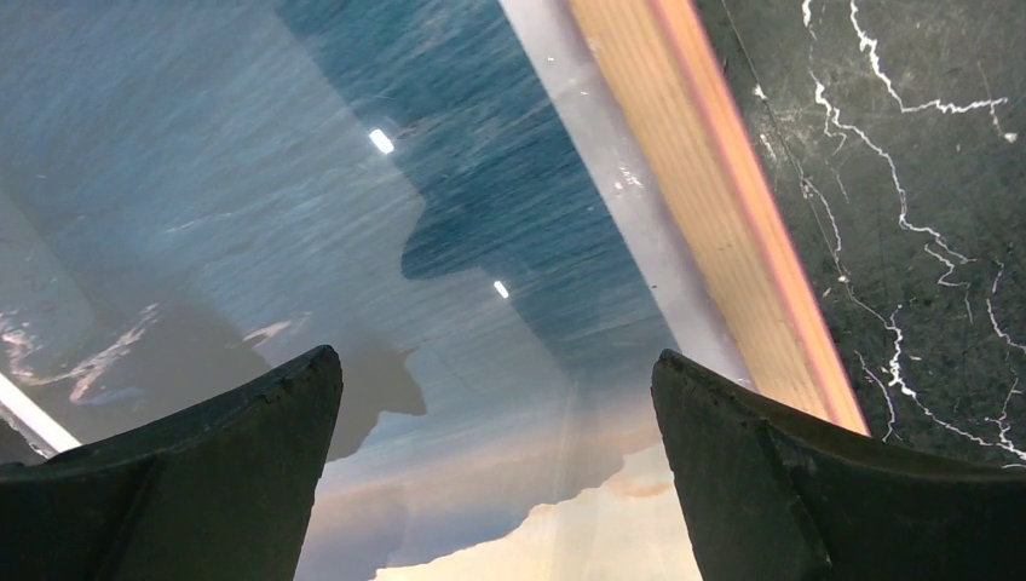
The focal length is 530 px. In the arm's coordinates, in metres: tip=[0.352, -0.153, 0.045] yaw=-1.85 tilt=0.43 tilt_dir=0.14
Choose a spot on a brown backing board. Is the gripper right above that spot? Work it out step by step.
Brown backing board: at (646, 39)
Spot straight below the gripper: (509, 318)
Offset right in the picture ~ 0.033 m
Offset up in the picture ~ 0.081 m
Picture right, in the arm's axes = (cos(yaw), sin(yaw)) = (cos(-1.85), sin(-1.85)) = (-0.276, -0.961)
Picture up, in the arm's axes = (-sin(yaw), cos(yaw)) = (0.961, -0.276)
Move = offset right * picture right + offset up * picture up = 0.033 * (-0.276, -0.961) + 0.081 * (0.961, -0.276) = (0.069, -0.054) m
New position = tip + move = (0.352, -0.153) + (0.069, -0.054) = (0.421, -0.207) m
Length of the move = sqrt(0.069**2 + (-0.054)**2) = 0.088 m
Lined up (within 0.02 m)? 0.088 >= 0.02, so no
